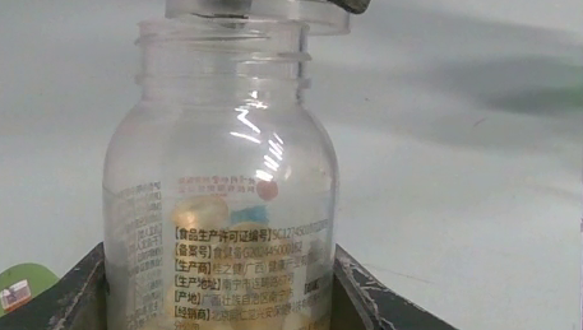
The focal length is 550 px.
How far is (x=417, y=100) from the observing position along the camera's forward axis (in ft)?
1.605

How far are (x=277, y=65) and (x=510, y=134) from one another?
403 mm

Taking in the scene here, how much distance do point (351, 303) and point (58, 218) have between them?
0.404m

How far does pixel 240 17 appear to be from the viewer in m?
0.098

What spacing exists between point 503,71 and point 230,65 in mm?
447

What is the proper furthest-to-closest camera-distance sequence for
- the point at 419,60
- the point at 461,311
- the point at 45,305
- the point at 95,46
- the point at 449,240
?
1. the point at 95,46
2. the point at 419,60
3. the point at 449,240
4. the point at 461,311
5. the point at 45,305

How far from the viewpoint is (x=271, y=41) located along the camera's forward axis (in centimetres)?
10.1

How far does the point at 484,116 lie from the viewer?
47.5 centimetres

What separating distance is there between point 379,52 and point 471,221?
182mm

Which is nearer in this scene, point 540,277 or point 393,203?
point 540,277

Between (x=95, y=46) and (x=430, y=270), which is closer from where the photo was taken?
(x=430, y=270)

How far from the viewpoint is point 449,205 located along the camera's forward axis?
1.424 feet

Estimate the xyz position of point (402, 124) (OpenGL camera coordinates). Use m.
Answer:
(0.092, 0.034, -0.476)

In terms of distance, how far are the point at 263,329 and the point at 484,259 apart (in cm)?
34.1

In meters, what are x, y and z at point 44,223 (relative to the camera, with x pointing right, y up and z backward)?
(-0.212, -0.050, -0.449)

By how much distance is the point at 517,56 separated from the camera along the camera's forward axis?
0.505 m

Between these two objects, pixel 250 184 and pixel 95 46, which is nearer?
pixel 250 184

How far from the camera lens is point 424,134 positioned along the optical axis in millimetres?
470

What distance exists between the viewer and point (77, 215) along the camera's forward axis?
0.450 meters

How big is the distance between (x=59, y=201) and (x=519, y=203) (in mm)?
374

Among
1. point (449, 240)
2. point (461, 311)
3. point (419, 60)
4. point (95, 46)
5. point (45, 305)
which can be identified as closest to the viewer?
point (45, 305)

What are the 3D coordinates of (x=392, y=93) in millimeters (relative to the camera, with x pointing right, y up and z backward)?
(86, 62, -495)

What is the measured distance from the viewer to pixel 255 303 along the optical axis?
10.0 centimetres
